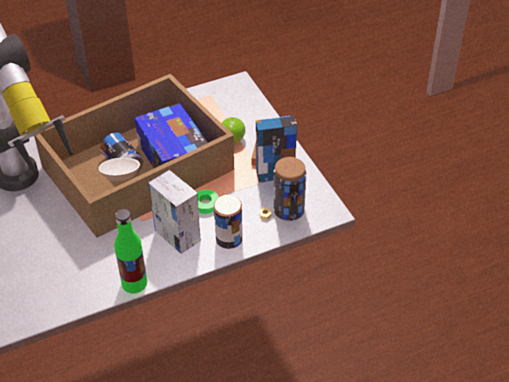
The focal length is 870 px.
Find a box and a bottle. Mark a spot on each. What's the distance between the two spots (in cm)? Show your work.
Box: pixel (175, 211), depth ~ 194.5 cm
Bottle: pixel (130, 255), depth ~ 187.1 cm
Offset across the image ~ 12.9 cm
Depth offset = 194.5 - 187.1 = 7.4 cm
Straight-line distance = sqrt(offset across the image**2 + depth offset**2) = sqrt(12.9**2 + 7.4**2) = 14.9 cm
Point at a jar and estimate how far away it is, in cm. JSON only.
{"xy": [119, 149], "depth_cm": 219.2}
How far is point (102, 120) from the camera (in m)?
2.266
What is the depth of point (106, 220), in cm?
206.3
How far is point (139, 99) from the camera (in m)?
2.299
